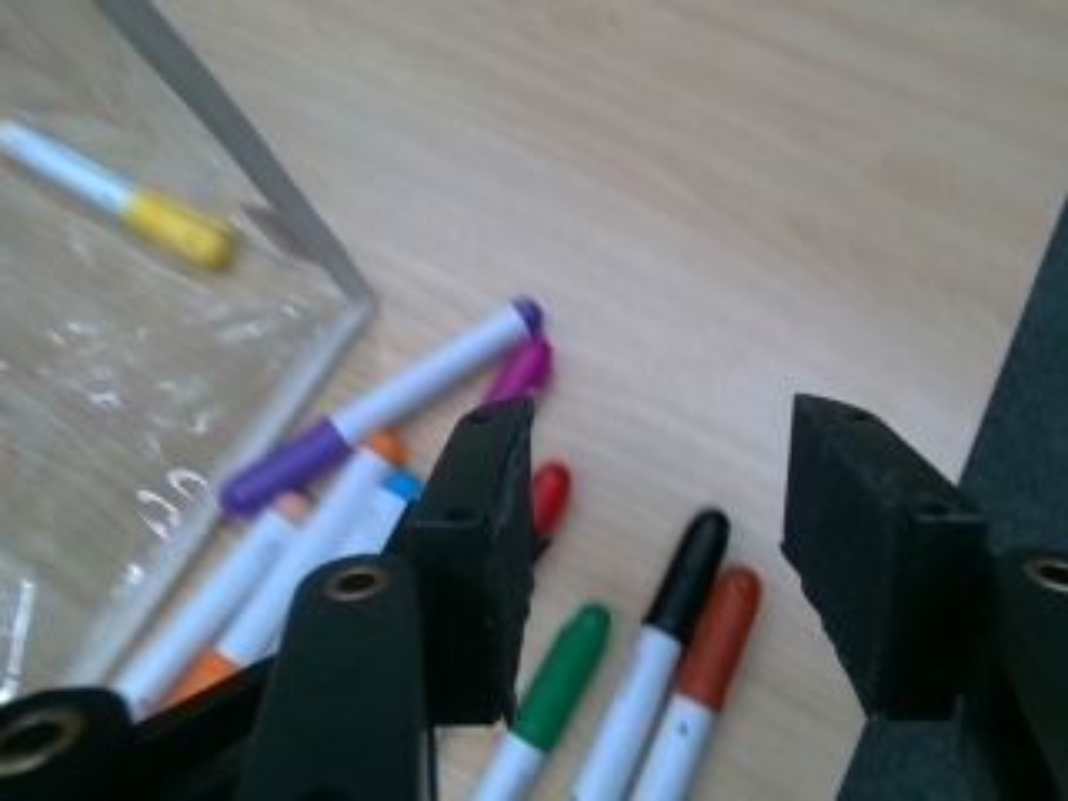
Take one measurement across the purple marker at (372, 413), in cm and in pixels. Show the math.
Real size ≈ 13.4 cm
Opposite edges: (224, 509), (538, 307)
Apparent size = √((538 - 224)² + (509 - 307)²) = 373 px
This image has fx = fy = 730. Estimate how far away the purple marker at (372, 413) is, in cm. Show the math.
Depth = focal length × real size / apparent size = 730 × 13.4 / 373 = 26.2 cm
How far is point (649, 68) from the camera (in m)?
0.35
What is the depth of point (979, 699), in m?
0.07
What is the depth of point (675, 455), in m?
0.27
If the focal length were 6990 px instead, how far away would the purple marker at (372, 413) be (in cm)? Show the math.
Depth = focal length × real size / apparent size = 6990 × 13.4 / 373 = 251.1 cm
